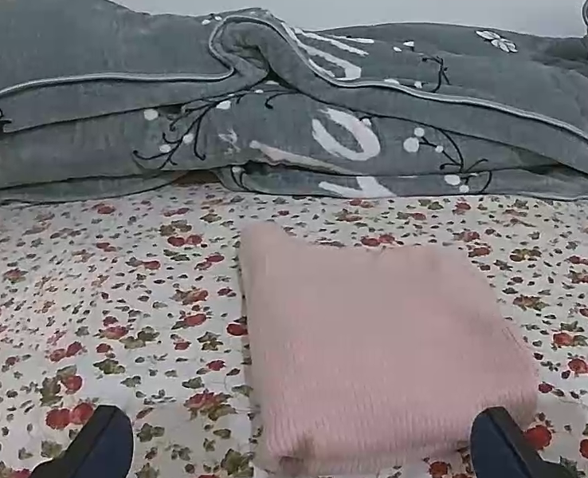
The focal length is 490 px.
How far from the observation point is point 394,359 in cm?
31.2

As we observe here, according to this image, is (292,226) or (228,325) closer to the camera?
(228,325)

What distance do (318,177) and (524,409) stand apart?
461mm

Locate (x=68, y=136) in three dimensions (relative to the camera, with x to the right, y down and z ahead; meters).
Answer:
(-0.310, -0.146, 0.617)

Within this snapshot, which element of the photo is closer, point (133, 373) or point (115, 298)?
point (133, 373)

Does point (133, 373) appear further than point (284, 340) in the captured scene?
Yes

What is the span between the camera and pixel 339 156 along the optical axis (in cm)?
65.9

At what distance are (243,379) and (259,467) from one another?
84mm

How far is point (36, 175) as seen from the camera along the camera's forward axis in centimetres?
64.0

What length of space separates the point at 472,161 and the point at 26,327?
1.999ft

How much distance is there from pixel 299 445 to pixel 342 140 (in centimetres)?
46.8

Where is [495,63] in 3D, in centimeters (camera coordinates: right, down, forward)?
(33.3, -29.9, 73.5)

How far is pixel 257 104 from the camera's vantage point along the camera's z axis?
0.649 metres

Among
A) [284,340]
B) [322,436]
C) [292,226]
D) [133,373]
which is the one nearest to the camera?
[322,436]

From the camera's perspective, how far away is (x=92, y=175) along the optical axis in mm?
667

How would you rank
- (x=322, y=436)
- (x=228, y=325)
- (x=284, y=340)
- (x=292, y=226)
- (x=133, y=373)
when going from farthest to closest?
(x=292, y=226), (x=228, y=325), (x=133, y=373), (x=284, y=340), (x=322, y=436)

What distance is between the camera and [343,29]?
883 mm

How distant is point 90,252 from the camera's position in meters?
0.546

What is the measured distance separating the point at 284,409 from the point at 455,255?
0.244m

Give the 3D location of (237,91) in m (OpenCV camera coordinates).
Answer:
(-0.079, -0.209, 0.669)

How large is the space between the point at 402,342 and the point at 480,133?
1.444ft

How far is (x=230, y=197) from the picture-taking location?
26.87 inches

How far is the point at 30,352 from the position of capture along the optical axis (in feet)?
1.297
